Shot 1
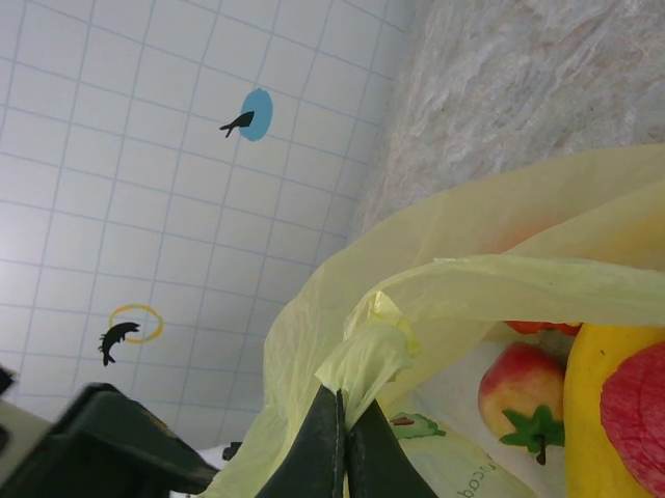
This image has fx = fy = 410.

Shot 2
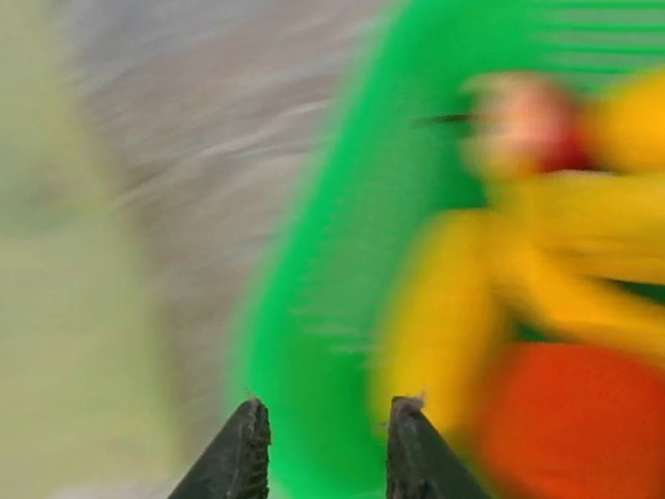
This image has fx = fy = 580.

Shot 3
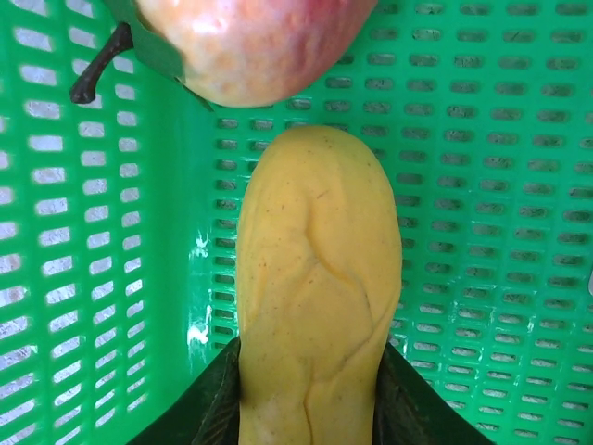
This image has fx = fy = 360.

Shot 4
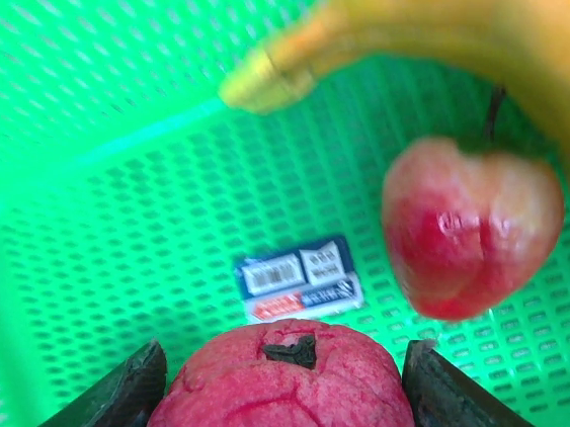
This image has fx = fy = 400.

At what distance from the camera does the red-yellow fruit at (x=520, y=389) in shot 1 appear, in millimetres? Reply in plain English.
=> 244 mm from the camera.
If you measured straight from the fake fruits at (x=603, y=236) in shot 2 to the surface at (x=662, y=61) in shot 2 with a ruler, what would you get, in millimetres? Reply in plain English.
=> approx 105 mm
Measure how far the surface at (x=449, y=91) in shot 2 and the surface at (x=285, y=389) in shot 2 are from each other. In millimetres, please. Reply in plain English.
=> roughly 176 mm
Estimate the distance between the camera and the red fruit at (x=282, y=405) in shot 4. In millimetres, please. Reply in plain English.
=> Somewhere near 71 mm.
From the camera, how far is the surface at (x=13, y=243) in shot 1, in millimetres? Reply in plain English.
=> The surface at (x=13, y=243) in shot 1 sits about 589 mm away.
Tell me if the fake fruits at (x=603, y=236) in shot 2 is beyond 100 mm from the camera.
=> yes
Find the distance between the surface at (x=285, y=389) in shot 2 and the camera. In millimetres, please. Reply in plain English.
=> Looks like 224 mm.
